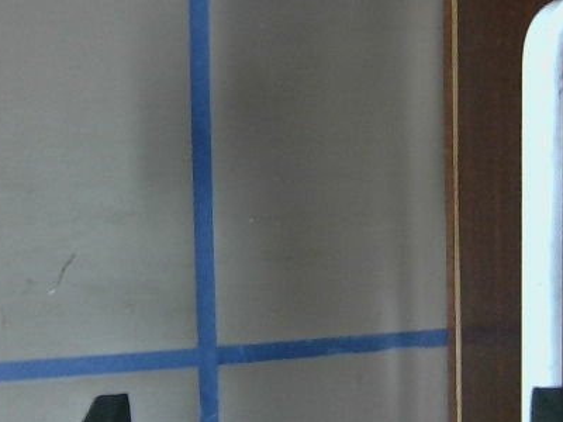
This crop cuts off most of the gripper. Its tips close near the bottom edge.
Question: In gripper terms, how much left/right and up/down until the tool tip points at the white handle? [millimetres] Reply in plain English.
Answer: 72 millimeters to the right and 95 millimeters up, then it's aligned.

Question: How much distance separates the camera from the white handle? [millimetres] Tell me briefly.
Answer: The depth is 202 millimeters.

